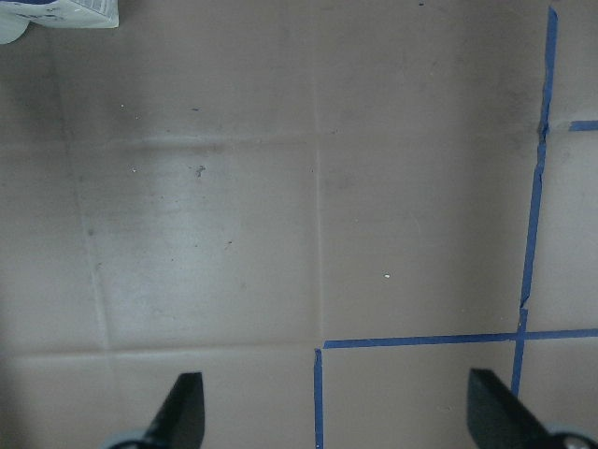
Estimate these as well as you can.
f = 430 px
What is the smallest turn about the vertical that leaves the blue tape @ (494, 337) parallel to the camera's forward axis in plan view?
89°
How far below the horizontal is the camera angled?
74°
